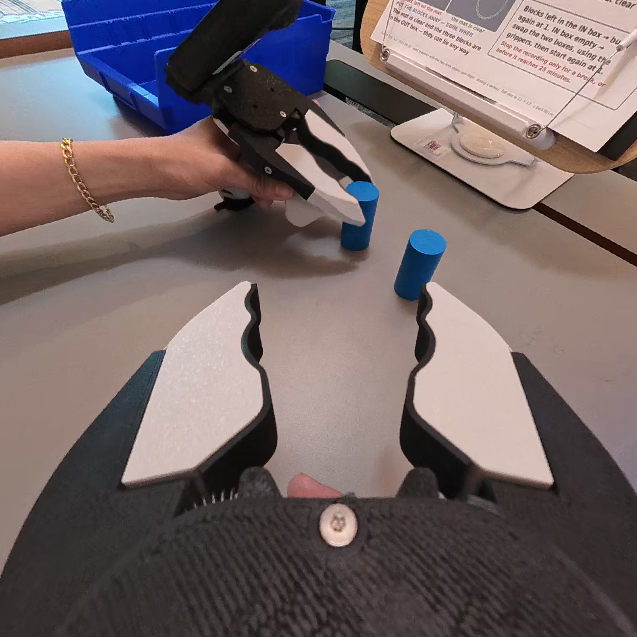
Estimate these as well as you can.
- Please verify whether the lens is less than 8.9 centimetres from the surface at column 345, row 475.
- No
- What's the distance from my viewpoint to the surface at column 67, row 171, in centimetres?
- It's 25 centimetres away.
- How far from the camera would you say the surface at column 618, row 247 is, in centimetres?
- About 33 centimetres.
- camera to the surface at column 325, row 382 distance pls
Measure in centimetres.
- The camera is 25 centimetres from the surface at column 325, row 382.
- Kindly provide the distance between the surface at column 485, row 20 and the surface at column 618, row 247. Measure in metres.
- About 0.27 metres.
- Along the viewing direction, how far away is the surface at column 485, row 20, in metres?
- The camera is 0.28 metres from the surface at column 485, row 20.
